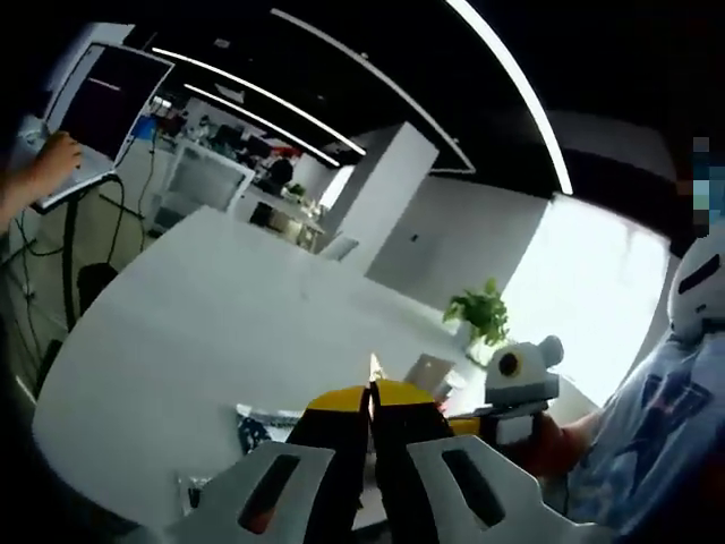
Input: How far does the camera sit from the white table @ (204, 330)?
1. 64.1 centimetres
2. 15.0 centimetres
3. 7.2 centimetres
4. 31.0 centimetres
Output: 4
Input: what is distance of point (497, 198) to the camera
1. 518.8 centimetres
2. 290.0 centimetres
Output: 2
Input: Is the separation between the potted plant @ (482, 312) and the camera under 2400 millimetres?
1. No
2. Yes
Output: 2
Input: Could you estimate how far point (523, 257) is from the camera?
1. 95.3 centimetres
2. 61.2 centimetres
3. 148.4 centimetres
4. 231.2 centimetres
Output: 4
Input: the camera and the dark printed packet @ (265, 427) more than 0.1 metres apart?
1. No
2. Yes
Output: 2
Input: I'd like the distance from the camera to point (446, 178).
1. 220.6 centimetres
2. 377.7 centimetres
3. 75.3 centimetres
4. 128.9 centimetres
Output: 2
